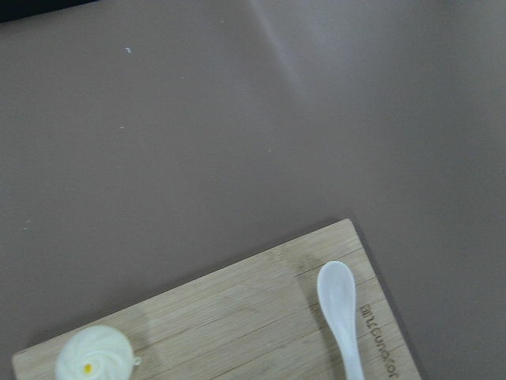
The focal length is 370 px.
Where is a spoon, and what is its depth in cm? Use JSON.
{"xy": [336, 281], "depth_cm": 35.1}
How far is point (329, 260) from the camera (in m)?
0.365
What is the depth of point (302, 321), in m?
0.347
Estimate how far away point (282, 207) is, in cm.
39.1
